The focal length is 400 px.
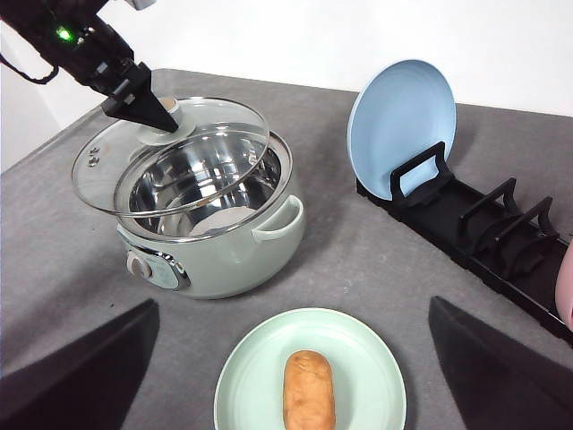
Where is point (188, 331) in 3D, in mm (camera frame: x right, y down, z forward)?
(-138, 154, 530)

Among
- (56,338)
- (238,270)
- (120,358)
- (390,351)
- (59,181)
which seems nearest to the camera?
(120,358)

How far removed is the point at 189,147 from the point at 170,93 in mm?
482

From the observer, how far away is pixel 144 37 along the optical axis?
108.3 centimetres

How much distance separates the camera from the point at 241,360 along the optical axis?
47.2 centimetres

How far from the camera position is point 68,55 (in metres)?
0.43

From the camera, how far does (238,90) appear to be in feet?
3.21

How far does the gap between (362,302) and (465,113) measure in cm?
46.1

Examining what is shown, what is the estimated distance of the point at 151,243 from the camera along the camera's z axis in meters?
0.47

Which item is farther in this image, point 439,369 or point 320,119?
point 320,119

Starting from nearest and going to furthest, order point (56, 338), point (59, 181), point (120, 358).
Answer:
point (120, 358)
point (56, 338)
point (59, 181)

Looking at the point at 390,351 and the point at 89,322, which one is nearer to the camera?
the point at 390,351

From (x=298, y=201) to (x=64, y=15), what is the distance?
12.30 inches

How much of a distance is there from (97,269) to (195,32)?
2.117 feet

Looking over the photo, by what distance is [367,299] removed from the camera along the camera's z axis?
0.53 metres

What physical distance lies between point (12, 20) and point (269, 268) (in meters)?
0.38

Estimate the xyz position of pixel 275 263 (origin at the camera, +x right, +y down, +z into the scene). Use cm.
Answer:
(-2.5, 6.5, 52.3)

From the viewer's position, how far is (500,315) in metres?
0.49

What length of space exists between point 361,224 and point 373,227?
2.0cm

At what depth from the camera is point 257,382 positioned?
460 mm

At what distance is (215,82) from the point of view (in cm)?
101.8

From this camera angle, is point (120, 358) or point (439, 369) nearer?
point (120, 358)

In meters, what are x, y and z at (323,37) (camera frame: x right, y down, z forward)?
(0.061, -0.369, 0.850)
